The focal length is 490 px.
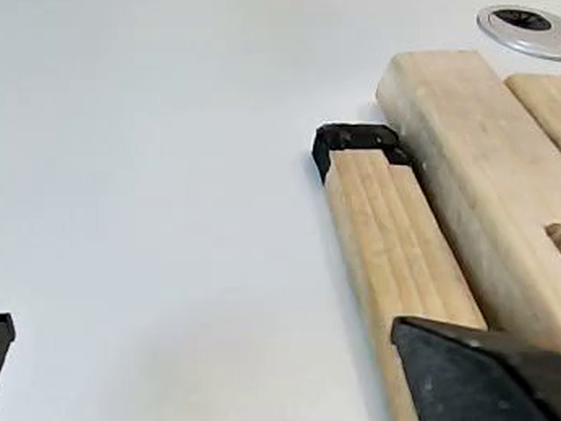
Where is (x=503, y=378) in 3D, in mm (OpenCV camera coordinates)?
(28, 22, 66)

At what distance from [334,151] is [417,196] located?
0.030m

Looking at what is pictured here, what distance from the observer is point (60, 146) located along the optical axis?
0.165m

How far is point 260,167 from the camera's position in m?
0.175

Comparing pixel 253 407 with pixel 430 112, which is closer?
pixel 253 407

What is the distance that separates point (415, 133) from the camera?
0.581 ft

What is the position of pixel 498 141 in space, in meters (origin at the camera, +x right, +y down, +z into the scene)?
(0.063, -0.019, 0.164)

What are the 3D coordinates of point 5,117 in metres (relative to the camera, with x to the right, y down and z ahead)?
(-0.098, -0.034, 0.171)

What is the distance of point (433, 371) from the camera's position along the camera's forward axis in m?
0.082

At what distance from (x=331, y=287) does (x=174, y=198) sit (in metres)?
0.057

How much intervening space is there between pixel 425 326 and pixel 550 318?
0.139ft

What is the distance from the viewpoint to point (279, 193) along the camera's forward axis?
0.166 meters

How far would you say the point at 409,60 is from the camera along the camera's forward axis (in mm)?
196

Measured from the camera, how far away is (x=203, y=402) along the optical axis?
4.21 inches

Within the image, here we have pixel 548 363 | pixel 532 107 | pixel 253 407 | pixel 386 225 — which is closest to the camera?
pixel 548 363

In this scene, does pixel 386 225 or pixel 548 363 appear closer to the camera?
pixel 548 363

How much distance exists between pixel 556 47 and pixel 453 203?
172mm

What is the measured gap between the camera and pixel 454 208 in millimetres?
150

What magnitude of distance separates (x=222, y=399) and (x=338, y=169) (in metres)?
0.081

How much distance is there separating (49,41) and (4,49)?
2.0 cm

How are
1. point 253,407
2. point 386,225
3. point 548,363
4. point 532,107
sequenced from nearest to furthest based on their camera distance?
1. point 548,363
2. point 253,407
3. point 386,225
4. point 532,107

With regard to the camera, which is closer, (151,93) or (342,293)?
(342,293)

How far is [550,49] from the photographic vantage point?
27.9 centimetres
